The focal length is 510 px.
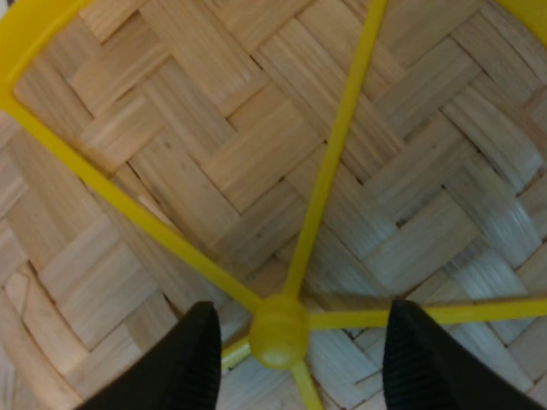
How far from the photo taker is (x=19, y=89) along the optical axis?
0.467 feet

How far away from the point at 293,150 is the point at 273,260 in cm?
2.9

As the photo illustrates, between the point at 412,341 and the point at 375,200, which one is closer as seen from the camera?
the point at 412,341

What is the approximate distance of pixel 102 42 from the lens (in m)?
0.14

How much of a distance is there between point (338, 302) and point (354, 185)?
30 millimetres

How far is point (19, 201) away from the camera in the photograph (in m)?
0.14

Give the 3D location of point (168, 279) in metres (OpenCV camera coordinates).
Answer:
(-0.027, 0.019, 0.133)

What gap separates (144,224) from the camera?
0.435 ft

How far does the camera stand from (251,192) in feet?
0.42

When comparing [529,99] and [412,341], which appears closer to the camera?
[412,341]

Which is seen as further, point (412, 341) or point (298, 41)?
point (298, 41)

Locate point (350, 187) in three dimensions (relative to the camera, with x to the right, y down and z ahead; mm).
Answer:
(19, -4, 126)

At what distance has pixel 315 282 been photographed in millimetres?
131

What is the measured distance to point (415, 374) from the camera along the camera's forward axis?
0.09 metres

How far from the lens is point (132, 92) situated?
13.4 cm

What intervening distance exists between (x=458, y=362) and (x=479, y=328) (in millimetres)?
45

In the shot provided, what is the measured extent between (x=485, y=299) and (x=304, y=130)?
0.201 ft

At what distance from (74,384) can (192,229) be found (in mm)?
53

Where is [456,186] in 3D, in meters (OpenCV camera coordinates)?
(0.045, -0.005, 0.124)

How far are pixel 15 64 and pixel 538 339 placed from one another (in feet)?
0.50

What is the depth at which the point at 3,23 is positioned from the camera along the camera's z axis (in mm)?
142
